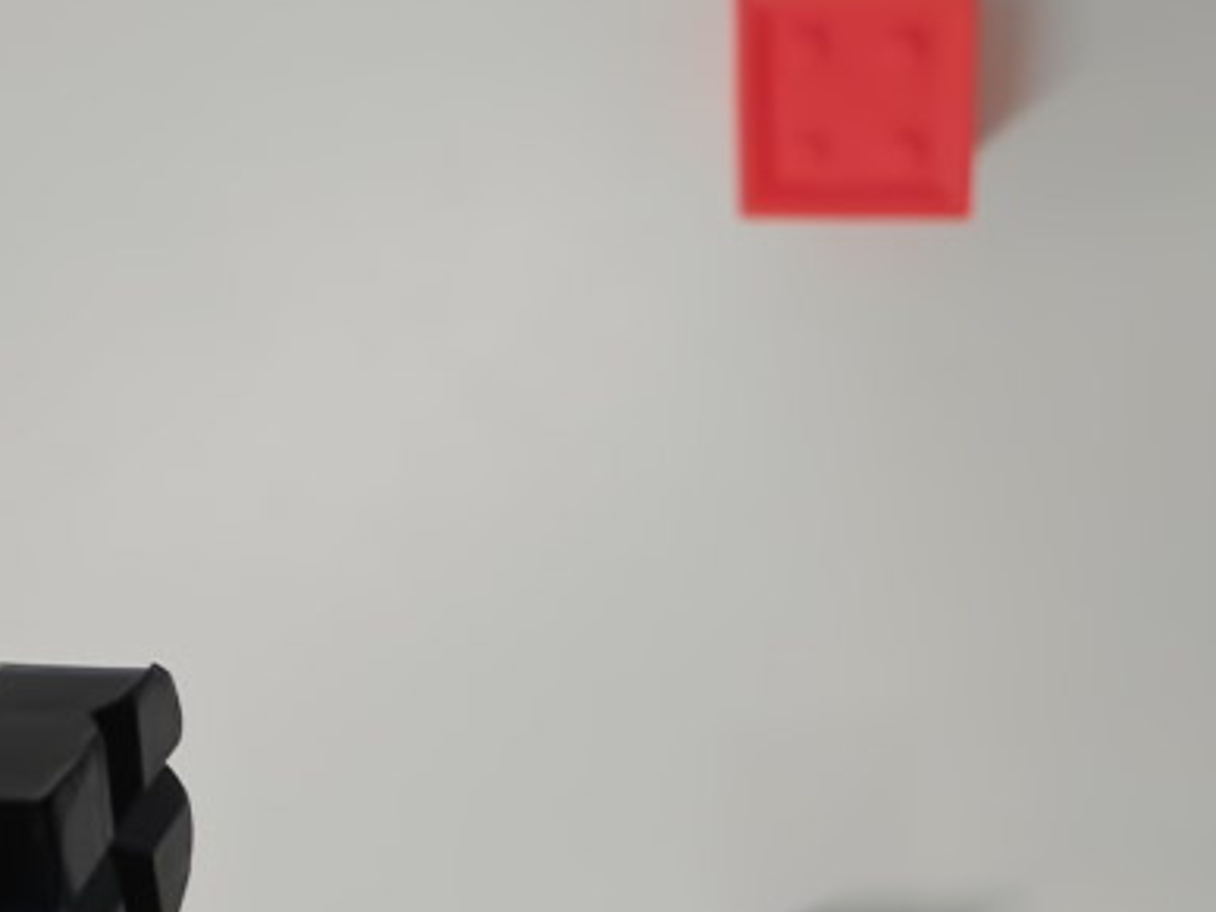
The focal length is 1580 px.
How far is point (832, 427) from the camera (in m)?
0.432
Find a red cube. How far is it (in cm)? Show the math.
Location: (857, 67)
Edges: (741, 86), (976, 86)
Apparent size = 976 − 741 = 235 px
Physical size ≈ 5.3 cm
Depth = focal length × physical size ÷ apparent size = 1580 × 5.3 ÷ 235 = 35.6 cm
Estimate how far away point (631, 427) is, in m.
0.433
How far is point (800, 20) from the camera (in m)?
0.352
